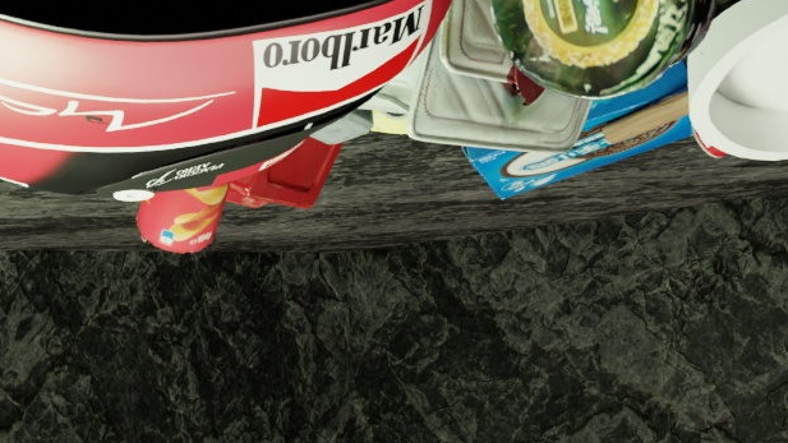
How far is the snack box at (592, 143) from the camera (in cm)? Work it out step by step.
Edges: (476, 171), (687, 88)
Real span ~ 24.0 cm
Span in the image = sqrt((687 - 476)**2 + (171 - 88)**2) = 227 px
Focal length ~ 1170 px
Distance from the camera = focal length * real span / span in the image = 1170 * 24.0 / 227 = 123.7 cm
